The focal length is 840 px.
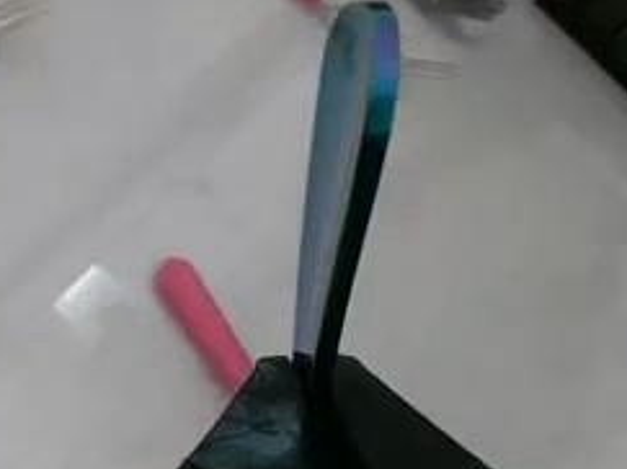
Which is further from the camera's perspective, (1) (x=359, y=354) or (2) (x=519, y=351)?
(2) (x=519, y=351)

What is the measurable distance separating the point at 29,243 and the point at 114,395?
2.93 inches

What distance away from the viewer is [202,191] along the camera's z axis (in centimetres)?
41.5

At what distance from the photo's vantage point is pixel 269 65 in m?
0.497

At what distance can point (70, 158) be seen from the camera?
37.9 centimetres

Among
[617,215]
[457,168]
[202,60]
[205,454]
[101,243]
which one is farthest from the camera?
[617,215]

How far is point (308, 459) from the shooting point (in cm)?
8.4

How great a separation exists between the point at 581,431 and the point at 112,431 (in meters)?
0.283

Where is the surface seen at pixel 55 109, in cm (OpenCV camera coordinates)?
(-12.3, -5.9, 38.8)

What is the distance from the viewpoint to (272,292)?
1.337 ft

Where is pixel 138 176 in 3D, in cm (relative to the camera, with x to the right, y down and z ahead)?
(-8.5, -2.8, 39.6)

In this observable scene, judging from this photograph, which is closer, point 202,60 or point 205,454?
point 205,454

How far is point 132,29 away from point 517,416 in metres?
0.293

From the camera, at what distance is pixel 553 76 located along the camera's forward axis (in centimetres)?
69.2

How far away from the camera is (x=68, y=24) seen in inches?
16.61

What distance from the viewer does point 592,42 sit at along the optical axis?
75.5 cm

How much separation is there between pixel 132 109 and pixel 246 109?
7.2cm
